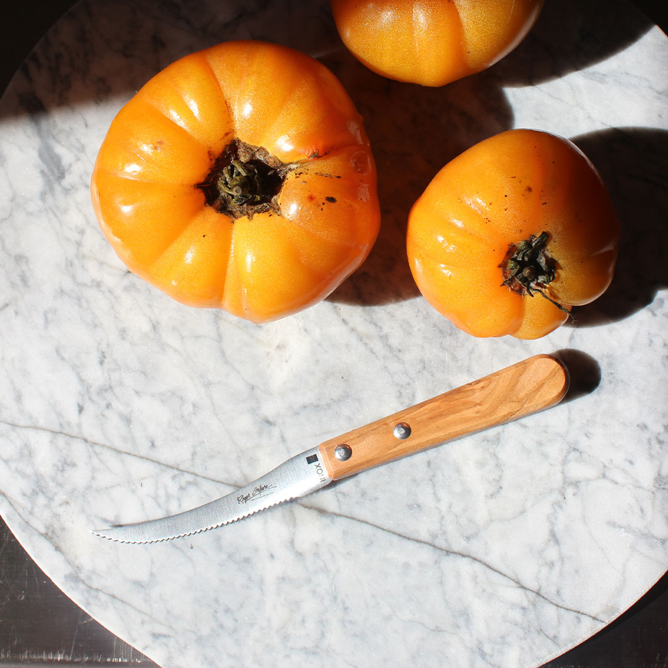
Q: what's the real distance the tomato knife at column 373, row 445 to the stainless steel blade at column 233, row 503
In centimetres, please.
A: A straight line from the tomato knife at column 373, row 445 to the stainless steel blade at column 233, row 503 would be 6.4 cm long.
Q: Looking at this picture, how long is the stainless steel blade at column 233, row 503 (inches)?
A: Along its longest axis, the stainless steel blade at column 233, row 503 measures 3.9 in.
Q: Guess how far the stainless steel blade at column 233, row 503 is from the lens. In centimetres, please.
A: Looking through the camera, the stainless steel blade at column 233, row 503 is about 40.3 cm away.
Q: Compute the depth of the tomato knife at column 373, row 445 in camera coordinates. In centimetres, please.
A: The tomato knife at column 373, row 445 lies at roughly 39.2 cm from the camera.
